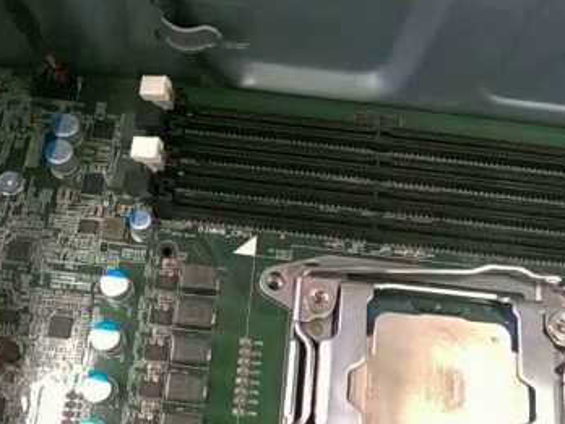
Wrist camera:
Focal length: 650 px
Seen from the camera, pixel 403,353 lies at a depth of 6.9 inches.
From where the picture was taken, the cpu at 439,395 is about 6.8 inches away.
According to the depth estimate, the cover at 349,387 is 6.7 inches from the camera.
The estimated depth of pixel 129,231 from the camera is 7.4 inches.
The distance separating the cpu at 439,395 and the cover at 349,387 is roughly 0.9 inches.
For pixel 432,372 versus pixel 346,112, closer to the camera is pixel 432,372.
